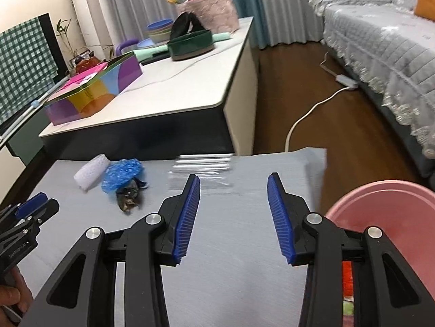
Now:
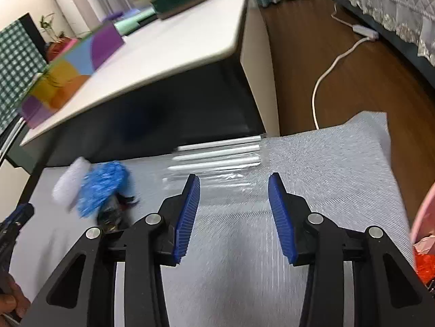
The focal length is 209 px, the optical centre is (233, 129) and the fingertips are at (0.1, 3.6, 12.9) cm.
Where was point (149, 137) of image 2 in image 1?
[157, 147]
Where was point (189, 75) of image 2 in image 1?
[191, 113]
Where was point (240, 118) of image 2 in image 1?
[221, 142]
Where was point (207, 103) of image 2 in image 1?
[202, 130]
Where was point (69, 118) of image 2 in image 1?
[98, 125]
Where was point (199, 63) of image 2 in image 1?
[198, 108]
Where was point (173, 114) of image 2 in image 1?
[178, 134]
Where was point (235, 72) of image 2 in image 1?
[220, 116]
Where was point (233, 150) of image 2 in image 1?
[216, 160]
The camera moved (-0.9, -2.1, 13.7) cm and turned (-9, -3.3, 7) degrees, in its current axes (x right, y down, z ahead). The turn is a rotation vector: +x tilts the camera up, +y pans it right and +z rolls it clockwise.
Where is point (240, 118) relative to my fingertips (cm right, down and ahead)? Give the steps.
Match in image 1: (221, 142)
Lens distortion: small
Without the rotation = (221, 142) rotated by (9, 3.3, -7) degrees = (233, 110)
Shift in y = 110 - 118 = -8 px, too small to triangulate
Estimated depth ≈ 19.5 cm
Right of the camera = (x - centre x) * depth / focal length = (240 - 233) * 19.5 / 209 = 0.7 cm
Down from the camera = (y - centre y) * depth / focal length = (118 - 129) * 19.5 / 209 = -1.0 cm
Offset = (right, down, depth) - fingertips = (0.7, -1.0, 19.5) - (0.1, 3.6, 12.9) = (0.6, -4.6, 6.6) cm
Would the fingertips close on that exact spot? no
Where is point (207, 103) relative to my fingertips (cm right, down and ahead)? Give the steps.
Match in image 1: (202, 130)
Lens distortion: small
Without the rotation = (202, 130) rotated by (9, 3.3, -7) degrees = (212, 100)
Shift in x = 212 - 207 = 5 px, too small to triangulate
Estimated depth ≈ 18.4 cm
Right of the camera = (x - centre x) * depth / focal length = (207 - 233) * 18.4 / 209 = -2.3 cm
Down from the camera = (y - centre y) * depth / focal length = (103 - 129) * 18.4 / 209 = -2.3 cm
Offset = (right, down, depth) - fingertips = (-2.3, -2.3, 18.4) - (0.1, 3.6, 12.9) = (-2.4, -5.9, 5.5) cm
Would the fingertips close on that exact spot? no
